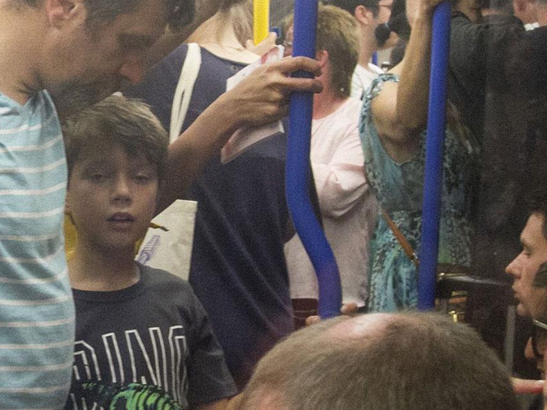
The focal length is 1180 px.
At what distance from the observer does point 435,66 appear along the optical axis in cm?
195

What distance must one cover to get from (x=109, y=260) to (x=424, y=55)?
73 cm

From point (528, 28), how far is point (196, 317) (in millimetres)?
665

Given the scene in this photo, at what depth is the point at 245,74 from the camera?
165cm

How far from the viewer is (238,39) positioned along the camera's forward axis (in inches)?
68.1

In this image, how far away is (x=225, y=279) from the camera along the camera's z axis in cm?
172

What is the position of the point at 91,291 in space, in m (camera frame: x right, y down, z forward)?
(-0.23, 0.11, 1.50)

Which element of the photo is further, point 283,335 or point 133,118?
point 283,335

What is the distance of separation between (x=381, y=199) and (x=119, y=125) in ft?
2.42

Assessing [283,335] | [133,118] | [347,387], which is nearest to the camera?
[347,387]

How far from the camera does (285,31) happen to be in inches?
76.4

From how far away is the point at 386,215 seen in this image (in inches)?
81.9

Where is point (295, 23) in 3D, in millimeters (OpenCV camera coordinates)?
(30, -248, 1610)

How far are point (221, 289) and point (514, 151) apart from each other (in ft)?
1.65

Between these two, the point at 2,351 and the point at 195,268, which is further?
the point at 195,268

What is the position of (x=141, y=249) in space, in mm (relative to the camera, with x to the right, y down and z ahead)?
(-175, 59, 1557)

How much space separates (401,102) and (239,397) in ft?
2.77

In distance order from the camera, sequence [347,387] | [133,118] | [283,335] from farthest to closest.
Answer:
[283,335] → [133,118] → [347,387]

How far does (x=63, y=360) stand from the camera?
126cm

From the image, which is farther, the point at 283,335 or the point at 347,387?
the point at 283,335

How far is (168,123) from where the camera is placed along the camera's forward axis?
5.30 feet

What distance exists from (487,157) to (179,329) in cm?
61

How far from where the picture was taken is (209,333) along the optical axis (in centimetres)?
168
